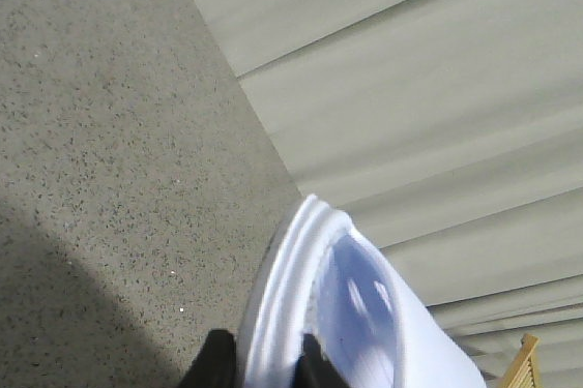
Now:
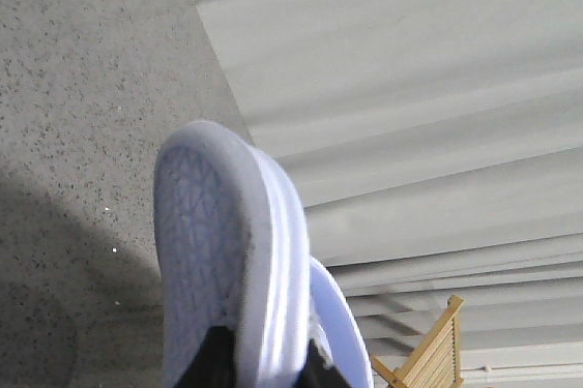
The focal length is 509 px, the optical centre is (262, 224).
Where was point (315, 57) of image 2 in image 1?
[353, 112]
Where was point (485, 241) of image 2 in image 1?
[552, 275]
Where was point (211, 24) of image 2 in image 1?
[254, 95]
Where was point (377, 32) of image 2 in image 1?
[411, 83]
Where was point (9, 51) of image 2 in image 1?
[85, 144]
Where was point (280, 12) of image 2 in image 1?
[316, 77]
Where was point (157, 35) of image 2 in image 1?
[207, 112]
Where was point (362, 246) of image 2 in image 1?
[423, 290]
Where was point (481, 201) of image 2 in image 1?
[541, 234]
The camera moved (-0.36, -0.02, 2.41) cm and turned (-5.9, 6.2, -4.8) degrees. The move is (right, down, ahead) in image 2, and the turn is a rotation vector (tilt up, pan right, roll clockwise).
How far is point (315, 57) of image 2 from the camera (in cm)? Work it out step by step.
Same point in image 1: (353, 112)
Lens distortion: small
With the camera's turn undone = (353, 112) rotated by (5.9, -6.2, 4.8) degrees = (310, 64)
Disparity in y = 64 - 57 = 7 px, too small to triangulate
Depth ~ 62.6 cm
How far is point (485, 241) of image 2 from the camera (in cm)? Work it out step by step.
Same point in image 1: (552, 275)
Lens distortion: small
With the camera's turn undone = (552, 275) rotated by (5.9, -6.2, 4.8) degrees = (479, 242)
Disparity in x = 479 - 485 = -6 px, too small to triangulate
Depth ~ 91.4 cm
